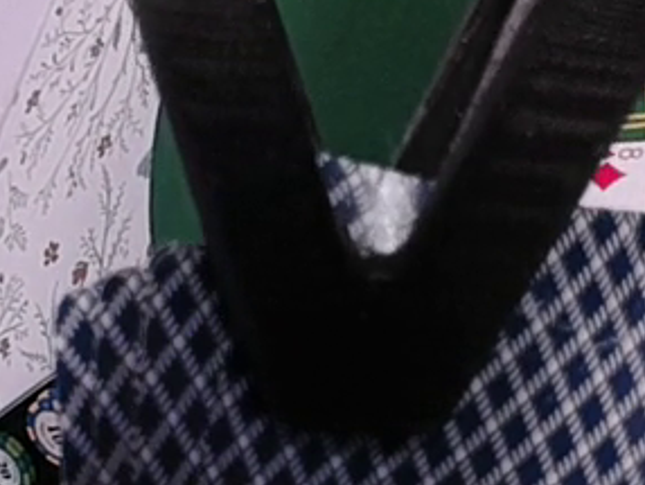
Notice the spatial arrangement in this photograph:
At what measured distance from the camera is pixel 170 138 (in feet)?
1.36

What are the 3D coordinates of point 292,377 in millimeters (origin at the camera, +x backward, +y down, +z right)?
(-61, 11, -2)

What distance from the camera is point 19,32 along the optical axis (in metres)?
0.57

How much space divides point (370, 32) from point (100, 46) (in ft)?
0.78

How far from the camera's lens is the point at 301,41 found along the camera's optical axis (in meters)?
0.37

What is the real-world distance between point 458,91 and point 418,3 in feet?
0.86

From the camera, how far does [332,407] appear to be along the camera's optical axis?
6.0 cm

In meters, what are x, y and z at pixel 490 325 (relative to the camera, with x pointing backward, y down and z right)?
(-0.059, 0.006, 0.013)

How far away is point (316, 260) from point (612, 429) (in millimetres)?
25

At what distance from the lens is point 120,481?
0.177ft

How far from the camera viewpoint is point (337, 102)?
1.134 ft

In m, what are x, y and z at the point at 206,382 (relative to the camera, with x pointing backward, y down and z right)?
(-0.057, 0.010, -0.009)

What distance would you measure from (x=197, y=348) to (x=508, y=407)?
0.02m

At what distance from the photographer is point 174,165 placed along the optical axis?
0.40m

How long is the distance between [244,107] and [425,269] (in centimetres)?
1.8

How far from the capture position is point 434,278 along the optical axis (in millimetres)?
58

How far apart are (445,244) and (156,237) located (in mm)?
351

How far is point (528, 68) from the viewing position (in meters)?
0.05
